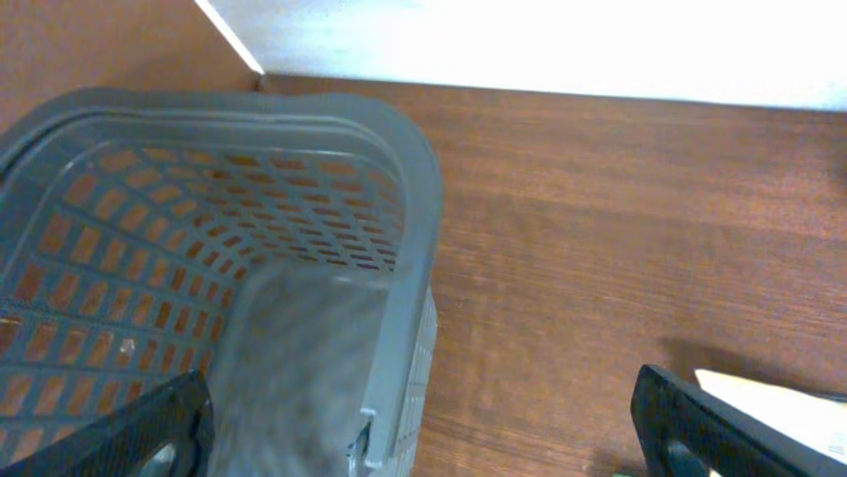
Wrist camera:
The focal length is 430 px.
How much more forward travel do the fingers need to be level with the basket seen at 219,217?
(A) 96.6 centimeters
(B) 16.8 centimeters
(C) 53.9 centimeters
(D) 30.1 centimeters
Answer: D
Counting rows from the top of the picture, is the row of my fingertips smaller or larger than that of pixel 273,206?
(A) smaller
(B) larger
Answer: B
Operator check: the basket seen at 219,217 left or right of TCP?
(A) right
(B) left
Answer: B
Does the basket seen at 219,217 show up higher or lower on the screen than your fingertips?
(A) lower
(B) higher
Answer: B
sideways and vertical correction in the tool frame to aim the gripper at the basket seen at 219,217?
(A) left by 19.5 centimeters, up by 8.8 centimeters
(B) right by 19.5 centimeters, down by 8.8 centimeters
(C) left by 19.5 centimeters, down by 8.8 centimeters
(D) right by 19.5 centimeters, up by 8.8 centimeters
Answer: C
